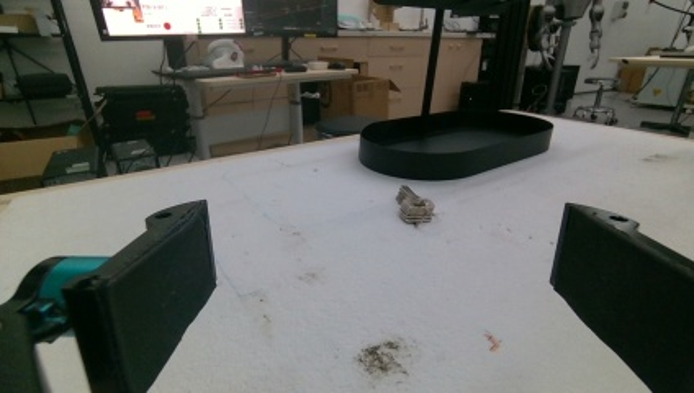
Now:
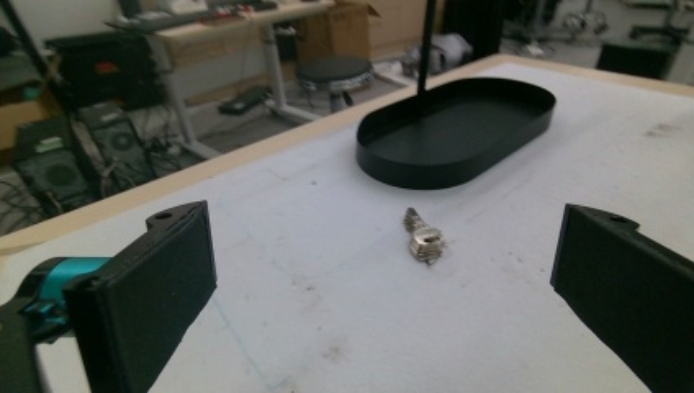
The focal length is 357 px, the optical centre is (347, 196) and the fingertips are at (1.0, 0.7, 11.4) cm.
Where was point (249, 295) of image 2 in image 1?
[236, 234]
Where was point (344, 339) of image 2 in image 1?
[322, 269]
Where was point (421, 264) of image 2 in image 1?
[408, 225]
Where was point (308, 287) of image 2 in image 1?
[294, 232]
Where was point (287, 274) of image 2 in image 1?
[275, 223]
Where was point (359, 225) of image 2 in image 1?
[353, 197]
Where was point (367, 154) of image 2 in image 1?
[367, 145]
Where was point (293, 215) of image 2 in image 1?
[291, 187]
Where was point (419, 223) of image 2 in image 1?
[411, 196]
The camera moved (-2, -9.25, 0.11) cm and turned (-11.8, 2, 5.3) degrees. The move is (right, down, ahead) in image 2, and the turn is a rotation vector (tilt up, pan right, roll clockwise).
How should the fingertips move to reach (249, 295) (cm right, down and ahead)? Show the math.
Match in image 1: (236, 234)
Lens distortion: small
Without the rotation = (236, 234) rotated by (11.8, -2, -5.3) degrees = (223, 171)
Disparity in y = 171 - 295 = -124 px
Pixels from centre = 171 - 196 = -25 px
Depth = (focal length * move down - pixels from centre * move ahead) / disparity = (357 * (-9.25) - (-25) * 0.11) / (-124) = (-3302.25 - (-2.75)) / (-124) = -3299.5 / (-124) = 26.6 cm
Right of the camera = (x - centre x) * depth / focal length = (249 - 347) * 26.6 / 357 = -7.3 cm
Down from the camera = (y - centre y) * depth / focal length = (295 - 196) * 26.6 / 357 = 7.4 cm
From the fingertips = (right, down, depth) - fingertips = (-7.3, 7.4, 26.6) - (1.0, 0.7, 11.4) = (-8.3, 6.7, 15.2) cm
Would the fingertips close on that exact spot? no
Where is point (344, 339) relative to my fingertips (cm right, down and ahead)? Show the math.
Match in image 1: (322, 269)
Lens distortion: small
Without the rotation = (322, 269) rotated by (11.8, -2, -5.3) degrees = (313, 197)
Disparity in y = 197 - 339 = -142 px
Pixels from centre = 197 - 196 = 1 px
Depth = (focal length * move down - pixels from centre * move ahead) / disparity = (357 * (-9.25) - 1 * 0.11) / (-142) = (-3302.25 - 0.11) / (-142) = -3302.36 / (-142) = 23.3 cm
Right of the camera = (x - centre x) * depth / focal length = (344 - 347) * 23.3 / 357 = -0.2 cm
Down from the camera = (y - centre y) * depth / focal length = (339 - 196) * 23.3 / 357 = 9.3 cm
From the fingertips = (right, down, depth) - fingertips = (-0.2, 9.3, 23.3) - (1.0, 0.7, 11.4) = (-1.2, 8.6, 11.9) cm
Would the fingertips close on that exact spot? no
